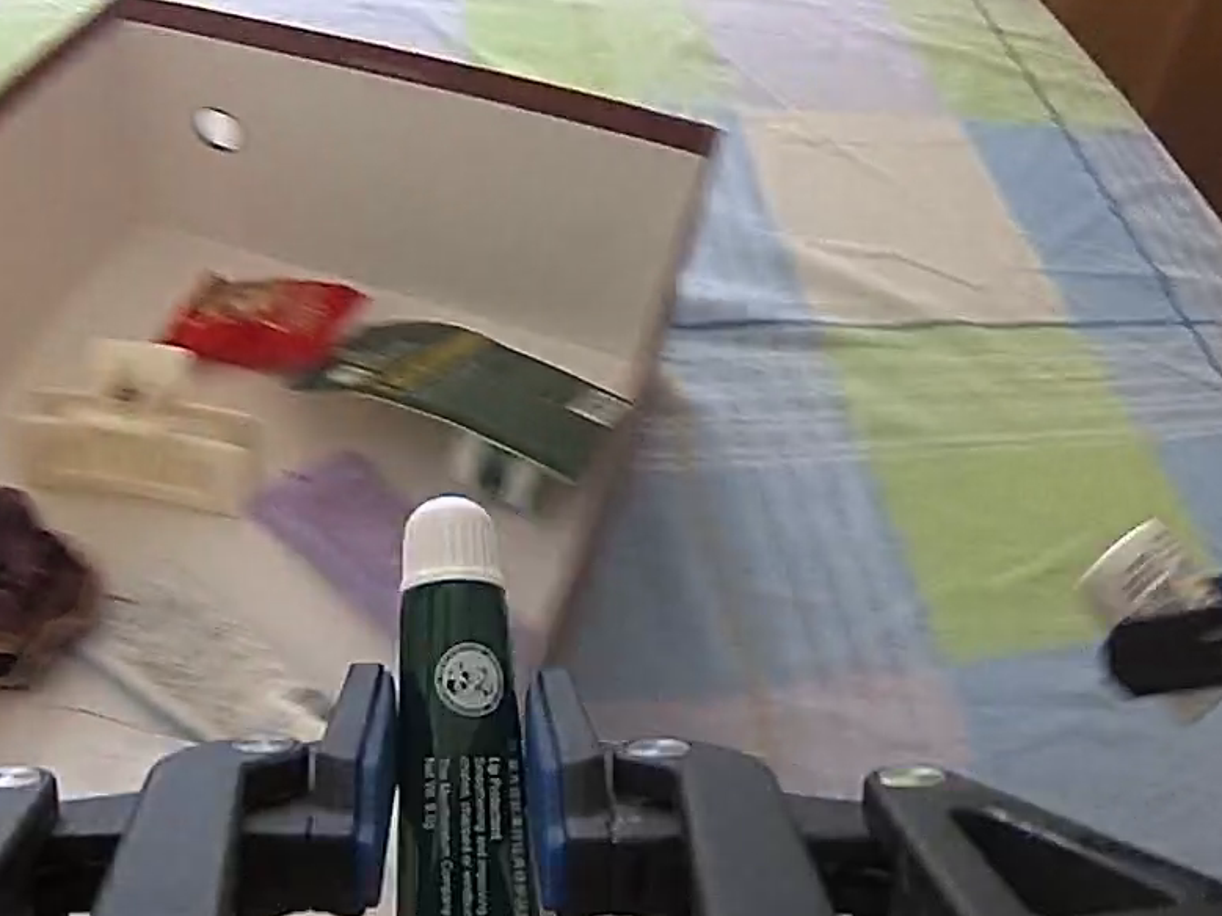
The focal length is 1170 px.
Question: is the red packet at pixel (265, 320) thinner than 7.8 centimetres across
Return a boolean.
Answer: True

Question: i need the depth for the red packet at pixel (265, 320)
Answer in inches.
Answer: 17.3

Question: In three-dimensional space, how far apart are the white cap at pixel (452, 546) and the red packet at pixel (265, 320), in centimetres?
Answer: 29.3

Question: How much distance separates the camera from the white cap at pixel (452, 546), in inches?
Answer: 6.4

